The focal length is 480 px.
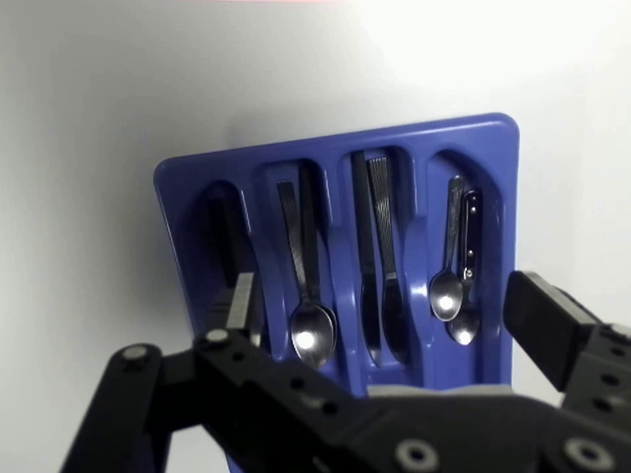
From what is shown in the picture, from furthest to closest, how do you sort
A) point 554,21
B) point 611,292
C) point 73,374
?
point 73,374 → point 611,292 → point 554,21

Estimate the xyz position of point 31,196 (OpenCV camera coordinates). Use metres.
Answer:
(-0.255, -0.036, 0.426)

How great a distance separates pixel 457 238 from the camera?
16.44 inches

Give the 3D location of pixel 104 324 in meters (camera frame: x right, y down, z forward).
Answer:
(-0.210, 0.088, 0.473)

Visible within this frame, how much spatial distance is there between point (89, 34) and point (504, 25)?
0.321 m

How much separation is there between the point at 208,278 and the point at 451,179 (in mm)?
226

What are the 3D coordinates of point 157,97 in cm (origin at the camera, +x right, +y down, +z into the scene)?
(-13.0, -11.4, 39.2)

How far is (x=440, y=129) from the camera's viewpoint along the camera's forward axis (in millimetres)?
345

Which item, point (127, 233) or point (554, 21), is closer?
point (554, 21)

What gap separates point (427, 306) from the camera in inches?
16.87

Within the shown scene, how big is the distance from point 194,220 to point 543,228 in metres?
0.301

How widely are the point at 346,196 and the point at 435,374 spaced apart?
195 millimetres

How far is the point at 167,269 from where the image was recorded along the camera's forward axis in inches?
17.68

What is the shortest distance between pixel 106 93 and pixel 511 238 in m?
0.348

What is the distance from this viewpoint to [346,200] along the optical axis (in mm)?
392

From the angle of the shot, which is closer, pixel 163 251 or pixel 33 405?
pixel 163 251

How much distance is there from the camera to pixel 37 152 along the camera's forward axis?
16.19 inches

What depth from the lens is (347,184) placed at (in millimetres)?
393

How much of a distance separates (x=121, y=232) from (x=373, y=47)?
27.2 cm

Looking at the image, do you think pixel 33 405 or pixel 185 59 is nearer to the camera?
pixel 185 59

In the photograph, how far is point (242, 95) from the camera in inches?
15.38

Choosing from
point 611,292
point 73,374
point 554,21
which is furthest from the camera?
point 73,374

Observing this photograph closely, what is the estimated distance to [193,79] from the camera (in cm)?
38.7
